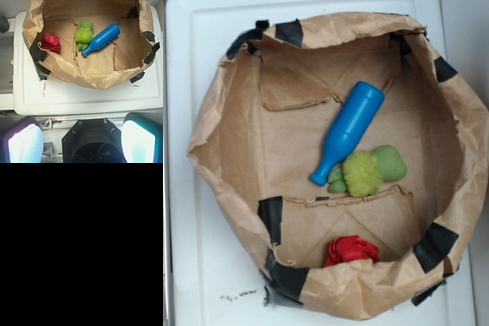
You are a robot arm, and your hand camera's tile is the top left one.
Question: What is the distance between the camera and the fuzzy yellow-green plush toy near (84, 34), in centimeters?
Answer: 26.6 centimeters

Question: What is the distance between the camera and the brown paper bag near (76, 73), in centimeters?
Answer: 16.6 centimeters

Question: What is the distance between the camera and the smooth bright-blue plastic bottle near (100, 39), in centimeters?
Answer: 27.0 centimeters

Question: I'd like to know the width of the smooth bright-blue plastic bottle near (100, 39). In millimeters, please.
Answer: 33 millimeters

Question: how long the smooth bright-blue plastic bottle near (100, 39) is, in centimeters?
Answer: 11.1 centimeters

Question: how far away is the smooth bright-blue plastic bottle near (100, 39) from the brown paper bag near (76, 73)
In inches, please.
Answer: 5.9 inches

